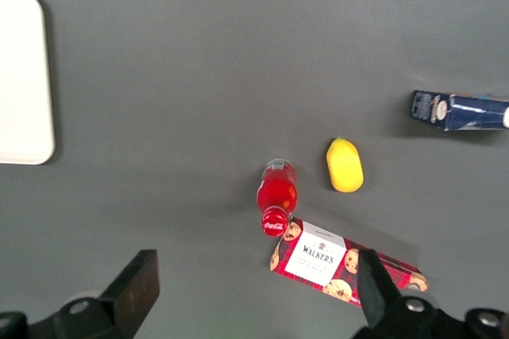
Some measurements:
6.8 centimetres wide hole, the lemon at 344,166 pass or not Yes.
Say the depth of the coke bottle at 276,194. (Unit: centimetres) Roughly 40.1 centimetres.
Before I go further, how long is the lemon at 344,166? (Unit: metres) Roughly 0.084 metres.
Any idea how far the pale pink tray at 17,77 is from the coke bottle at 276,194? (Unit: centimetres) Roughly 45.1 centimetres.
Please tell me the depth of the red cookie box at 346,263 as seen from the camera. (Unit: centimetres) Roughly 50.7 centimetres.
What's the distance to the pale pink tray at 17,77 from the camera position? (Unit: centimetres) Roughly 52.2 centimetres.
